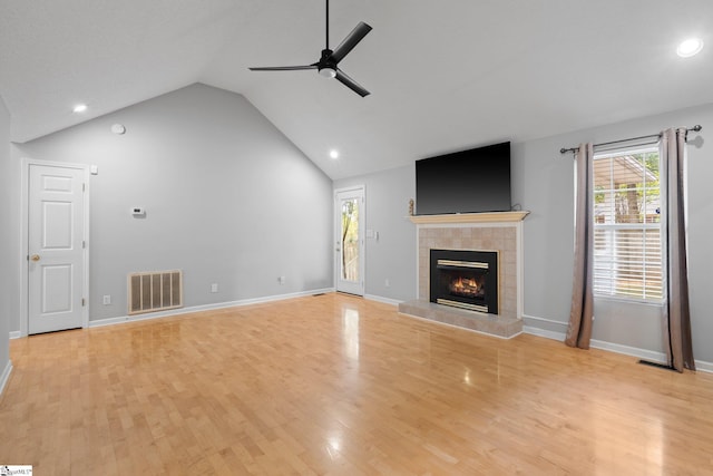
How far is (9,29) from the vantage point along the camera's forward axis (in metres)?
2.09

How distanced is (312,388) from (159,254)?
12.5 feet

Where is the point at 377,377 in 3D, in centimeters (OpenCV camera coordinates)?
(19, 128, 317)

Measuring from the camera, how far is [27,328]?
442 centimetres

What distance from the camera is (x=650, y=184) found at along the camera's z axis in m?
3.69

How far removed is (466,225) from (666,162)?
93.6 inches

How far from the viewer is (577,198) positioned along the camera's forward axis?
399 cm

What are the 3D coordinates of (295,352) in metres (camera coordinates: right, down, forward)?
(-0.68, 1.28, 3.83)

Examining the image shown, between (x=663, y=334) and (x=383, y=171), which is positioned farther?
(x=383, y=171)

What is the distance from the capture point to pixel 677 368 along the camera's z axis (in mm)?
3295

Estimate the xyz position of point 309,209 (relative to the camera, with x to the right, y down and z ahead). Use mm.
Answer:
(-997, -610, 7262)

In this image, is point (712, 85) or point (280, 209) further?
point (280, 209)

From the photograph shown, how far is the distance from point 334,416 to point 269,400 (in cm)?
59

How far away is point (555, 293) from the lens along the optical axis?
4320 millimetres

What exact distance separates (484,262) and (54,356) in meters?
5.39

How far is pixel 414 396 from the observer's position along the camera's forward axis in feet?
9.18

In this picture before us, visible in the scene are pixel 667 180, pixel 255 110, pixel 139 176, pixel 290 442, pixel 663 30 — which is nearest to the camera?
pixel 290 442

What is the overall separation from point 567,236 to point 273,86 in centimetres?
480

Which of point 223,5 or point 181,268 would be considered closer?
point 223,5

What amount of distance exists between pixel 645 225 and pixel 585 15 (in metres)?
2.25

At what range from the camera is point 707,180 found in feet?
10.7

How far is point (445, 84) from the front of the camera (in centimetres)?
415

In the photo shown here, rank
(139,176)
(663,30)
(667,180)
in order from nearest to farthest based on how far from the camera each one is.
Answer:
(663,30), (667,180), (139,176)
